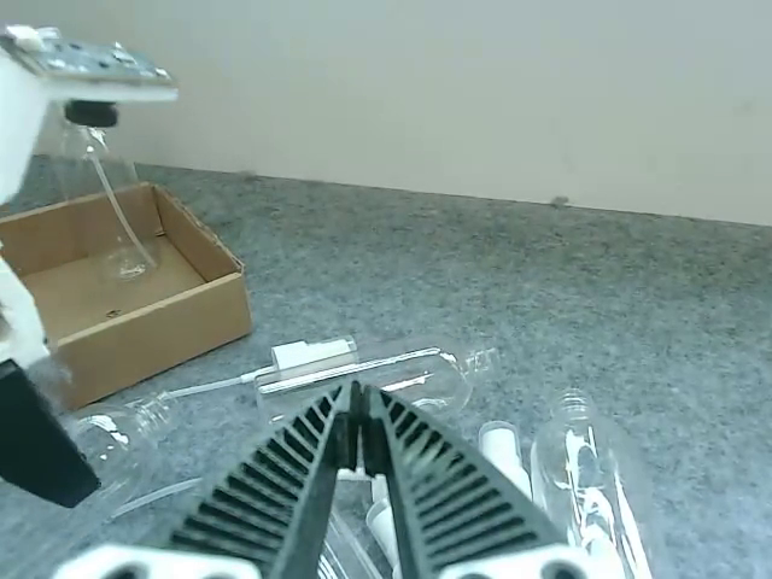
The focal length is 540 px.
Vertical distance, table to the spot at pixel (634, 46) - 5 inches
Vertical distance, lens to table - 8 inches
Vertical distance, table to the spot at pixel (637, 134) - 2 inches
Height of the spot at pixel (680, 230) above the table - 0 inches
